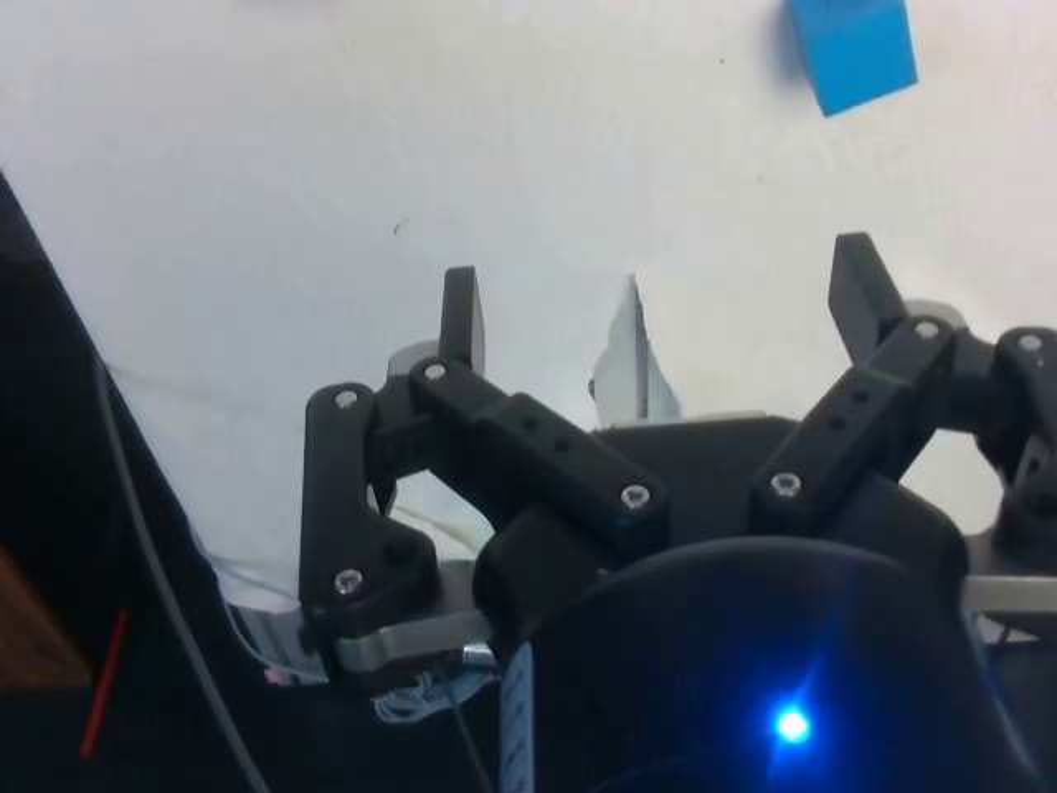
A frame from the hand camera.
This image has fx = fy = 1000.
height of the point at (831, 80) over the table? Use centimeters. 4.9 cm
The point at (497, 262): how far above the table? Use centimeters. 0.0 cm
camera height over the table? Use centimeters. 52.9 cm
